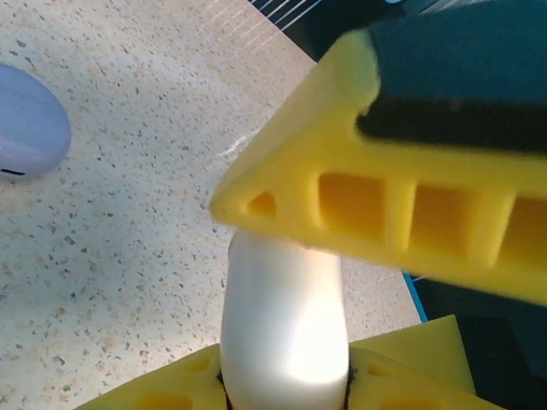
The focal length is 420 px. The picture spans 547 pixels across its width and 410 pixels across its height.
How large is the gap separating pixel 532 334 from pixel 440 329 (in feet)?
1.73

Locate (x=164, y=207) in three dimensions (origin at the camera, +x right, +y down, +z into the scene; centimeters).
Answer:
(-6.3, 0.1, 24.5)

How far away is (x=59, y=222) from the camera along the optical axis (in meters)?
0.19

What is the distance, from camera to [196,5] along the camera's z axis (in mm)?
408

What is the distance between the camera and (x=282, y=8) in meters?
0.58

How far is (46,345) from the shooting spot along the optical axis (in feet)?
0.52

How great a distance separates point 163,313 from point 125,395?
0.474 feet

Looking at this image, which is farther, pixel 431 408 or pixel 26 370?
pixel 26 370

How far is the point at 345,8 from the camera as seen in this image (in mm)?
614

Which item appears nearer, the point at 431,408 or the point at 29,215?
the point at 431,408

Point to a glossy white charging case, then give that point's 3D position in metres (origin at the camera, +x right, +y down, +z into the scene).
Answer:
(282, 316), at (0.001, 0.017, 0.063)

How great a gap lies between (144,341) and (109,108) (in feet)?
0.44

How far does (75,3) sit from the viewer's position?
262mm

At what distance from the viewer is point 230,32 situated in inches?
17.85

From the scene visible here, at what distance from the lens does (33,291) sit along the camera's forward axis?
0.16 metres

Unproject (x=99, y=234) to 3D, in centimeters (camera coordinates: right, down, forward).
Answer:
(-8.2, 1.4, 20.0)

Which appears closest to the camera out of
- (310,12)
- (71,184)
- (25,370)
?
(25,370)

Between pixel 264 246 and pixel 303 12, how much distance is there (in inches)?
23.55
